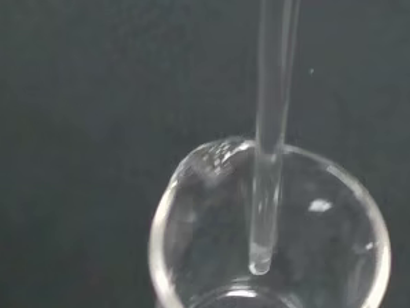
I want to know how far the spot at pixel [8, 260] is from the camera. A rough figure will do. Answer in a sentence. The depth of the spot at pixel [8, 260] is 339 mm.
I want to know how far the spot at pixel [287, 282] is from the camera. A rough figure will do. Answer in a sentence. The depth of the spot at pixel [287, 282] is 310 mm.
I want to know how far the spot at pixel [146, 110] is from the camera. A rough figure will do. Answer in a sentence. The depth of the spot at pixel [146, 110] is 382 mm.
